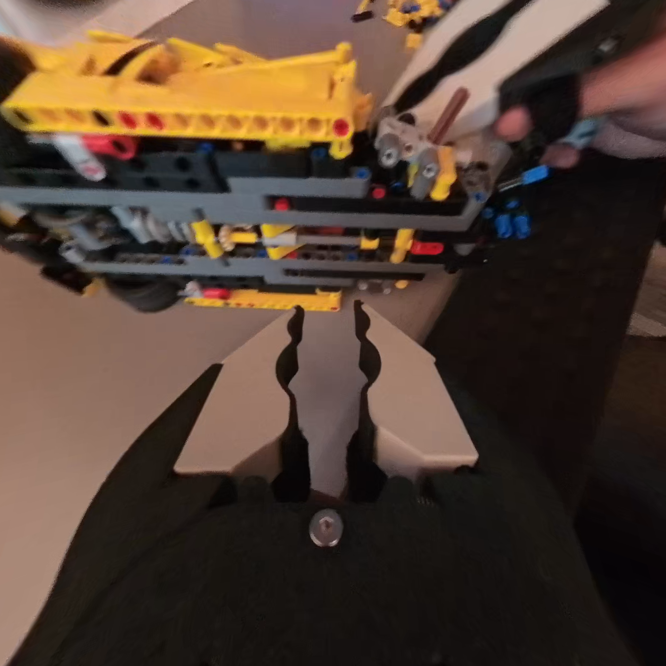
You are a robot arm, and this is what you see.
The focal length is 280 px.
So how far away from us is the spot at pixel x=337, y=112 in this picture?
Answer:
81 millimeters.
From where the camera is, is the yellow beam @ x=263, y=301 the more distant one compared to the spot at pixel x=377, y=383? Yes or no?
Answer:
Yes.
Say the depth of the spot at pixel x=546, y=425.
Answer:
147 millimeters.
